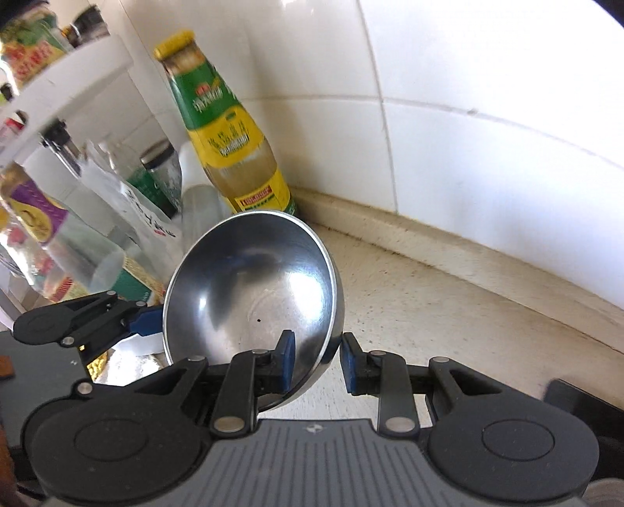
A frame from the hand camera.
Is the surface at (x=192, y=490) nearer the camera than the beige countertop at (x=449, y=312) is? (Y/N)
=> Y.
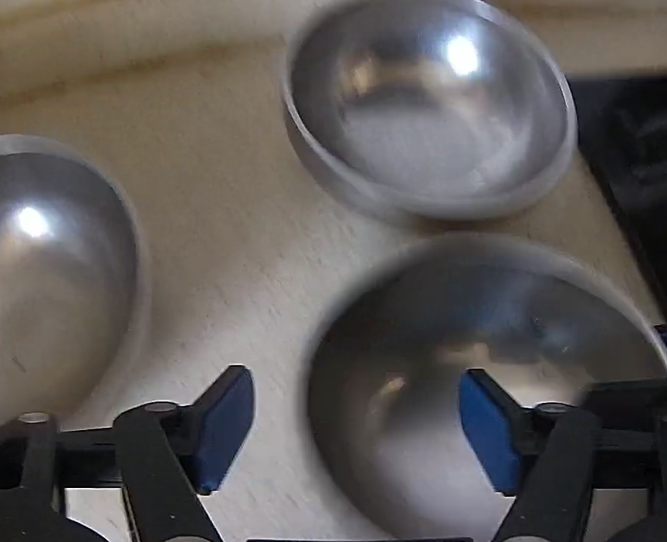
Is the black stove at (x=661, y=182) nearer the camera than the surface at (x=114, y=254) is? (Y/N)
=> N.
